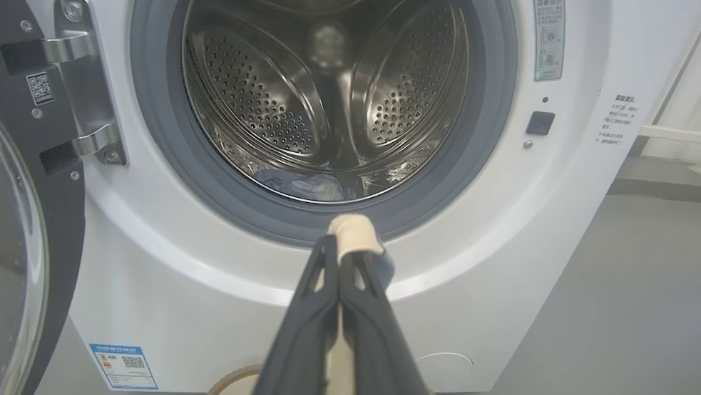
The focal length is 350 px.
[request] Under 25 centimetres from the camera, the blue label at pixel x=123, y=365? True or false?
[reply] false
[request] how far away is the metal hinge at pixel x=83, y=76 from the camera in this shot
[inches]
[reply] around 10.2 inches
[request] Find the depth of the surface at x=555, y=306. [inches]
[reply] around 29.4 inches
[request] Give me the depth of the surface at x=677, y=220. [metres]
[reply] around 1.113 metres
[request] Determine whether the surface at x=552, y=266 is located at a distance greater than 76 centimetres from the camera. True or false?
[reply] false
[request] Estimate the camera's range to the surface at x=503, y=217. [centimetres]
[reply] around 38.0 centimetres
